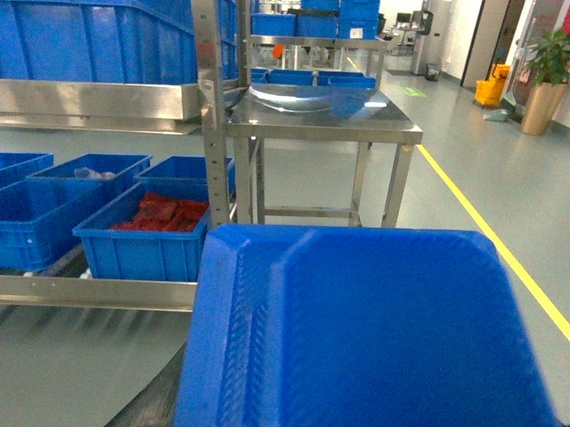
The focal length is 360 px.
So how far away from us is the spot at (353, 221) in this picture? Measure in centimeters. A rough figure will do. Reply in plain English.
Its depth is about 179 centimeters.
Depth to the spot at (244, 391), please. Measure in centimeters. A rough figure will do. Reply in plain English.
Its depth is about 6 centimeters.
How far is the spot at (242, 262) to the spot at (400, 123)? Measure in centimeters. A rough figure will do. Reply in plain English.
Close to 108 centimeters.
